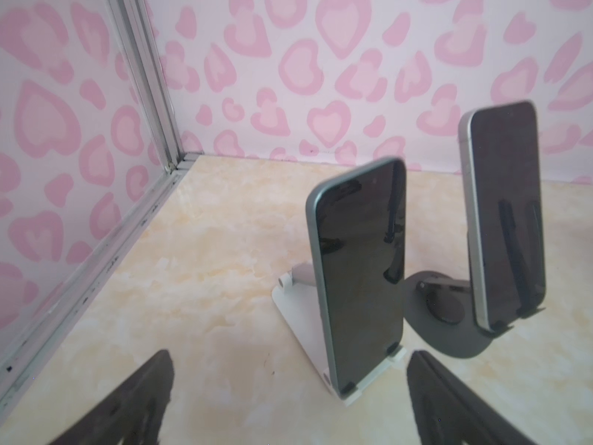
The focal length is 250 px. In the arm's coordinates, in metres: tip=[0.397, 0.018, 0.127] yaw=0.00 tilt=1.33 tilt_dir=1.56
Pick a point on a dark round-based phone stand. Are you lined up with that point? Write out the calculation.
Dark round-based phone stand: pixel (436, 306)
Where the gripper would land if lowered vertically: (284, 442)
Offset right in the image ≈ 0.147 m
Offset up in the image ≈ 0.093 m
Image right, in the arm's axes = (cos(yaw), sin(yaw)) = (cos(0.00), sin(0.00)) = (1.000, 0.000)
Image up, in the arm's axes = (-sin(yaw), cos(yaw)) = (0.000, 1.000)
Move = offset right × image right + offset up × image up = 0.147 × (1.000, 0.000) + 0.093 × (0.000, 1.000) = (0.147, 0.093) m
Target = tip + move = (0.397, 0.018) + (0.147, 0.093) = (0.544, 0.111) m
Distance to move = √(0.147² + 0.093²) = 0.174 m
Lined up (within 0.02 m)? 0.174 ≥ 0.02, so no
